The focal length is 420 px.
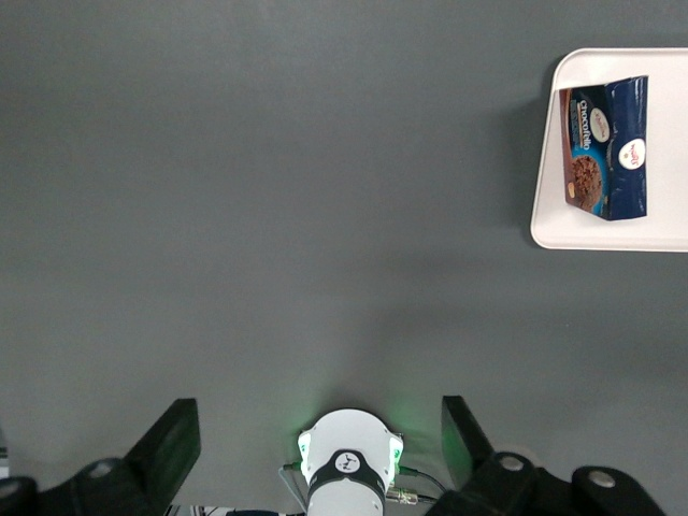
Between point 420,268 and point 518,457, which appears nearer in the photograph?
point 518,457

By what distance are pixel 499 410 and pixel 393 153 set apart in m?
0.46

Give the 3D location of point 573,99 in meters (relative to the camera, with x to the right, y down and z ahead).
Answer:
(0.263, -0.190, 0.480)

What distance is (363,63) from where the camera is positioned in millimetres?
535

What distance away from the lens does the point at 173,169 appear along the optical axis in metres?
0.59

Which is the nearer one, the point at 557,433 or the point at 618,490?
the point at 618,490

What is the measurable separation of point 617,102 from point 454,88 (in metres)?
0.19

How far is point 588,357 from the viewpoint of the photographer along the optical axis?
656mm

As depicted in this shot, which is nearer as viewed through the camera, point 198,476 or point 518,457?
point 518,457

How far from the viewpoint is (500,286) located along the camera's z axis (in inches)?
24.73

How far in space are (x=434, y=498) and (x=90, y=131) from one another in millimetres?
829

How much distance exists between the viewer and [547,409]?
68.8cm

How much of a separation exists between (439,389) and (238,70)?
0.57 m

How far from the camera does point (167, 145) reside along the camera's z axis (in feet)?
1.91

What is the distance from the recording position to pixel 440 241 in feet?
2.00

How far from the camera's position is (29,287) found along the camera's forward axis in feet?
2.18

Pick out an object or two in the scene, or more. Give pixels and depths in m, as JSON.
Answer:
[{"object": "cookie box", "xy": [608, 148], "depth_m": 0.431}, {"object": "tray", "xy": [602, 234], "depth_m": 0.571}]

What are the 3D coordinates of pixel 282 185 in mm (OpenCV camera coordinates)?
(-92, -112, 595)
